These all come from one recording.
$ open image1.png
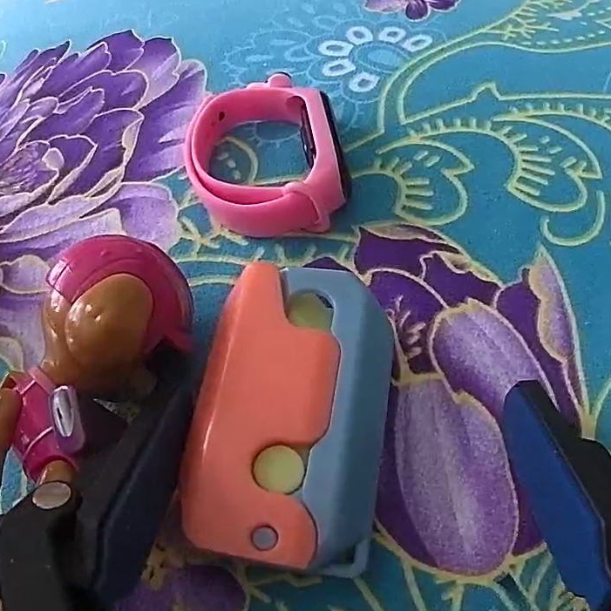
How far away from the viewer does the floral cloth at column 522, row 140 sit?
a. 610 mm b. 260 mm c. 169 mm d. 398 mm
c. 169 mm
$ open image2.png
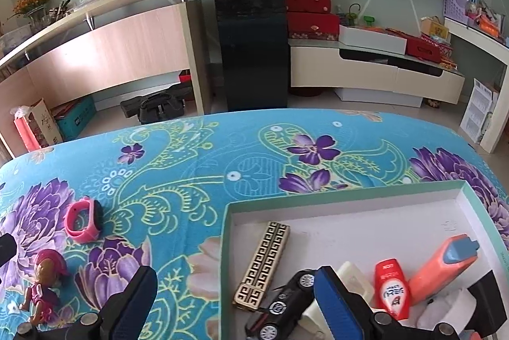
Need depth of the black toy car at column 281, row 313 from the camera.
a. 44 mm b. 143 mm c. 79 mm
b. 143 mm
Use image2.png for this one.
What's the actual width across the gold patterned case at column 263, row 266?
20 mm
